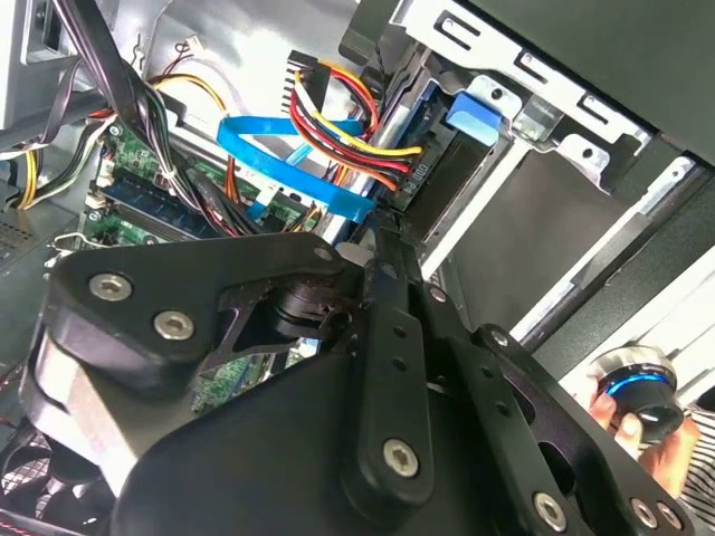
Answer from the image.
> Is it the point at column 209, row 145 or the point at column 469, row 120 that's farther from the camera?
The point at column 209, row 145 is further away.
> Give the 3D distance separating the point at column 469, row 120 and the point at column 24, row 115.
Around 20.6 cm.
> In terms of depth, which comes first from the camera: the point at column 24, row 115 or the point at column 92, row 42?
The point at column 92, row 42 is closer to the camera.
> How far does the camera sit from the point at column 257, row 271?
Around 9.3 cm.
> The point at column 159, row 130 is less than 40 cm from camera, true?
Yes
> please estimate depth for the point at column 387, row 131
Maybe 15.4 cm.
